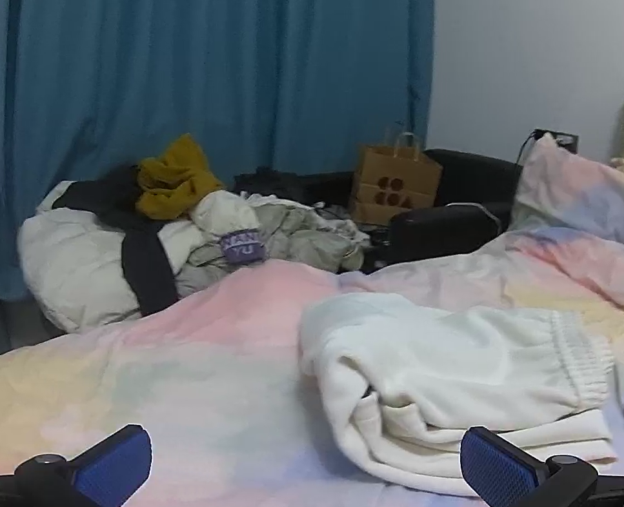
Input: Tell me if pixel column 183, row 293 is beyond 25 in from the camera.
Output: yes
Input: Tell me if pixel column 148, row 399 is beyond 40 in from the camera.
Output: no
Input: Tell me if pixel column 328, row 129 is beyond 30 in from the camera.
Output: yes
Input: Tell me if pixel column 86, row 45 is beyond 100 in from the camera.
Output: no
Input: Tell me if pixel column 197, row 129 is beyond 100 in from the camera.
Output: no
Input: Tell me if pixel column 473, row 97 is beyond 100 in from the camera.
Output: no
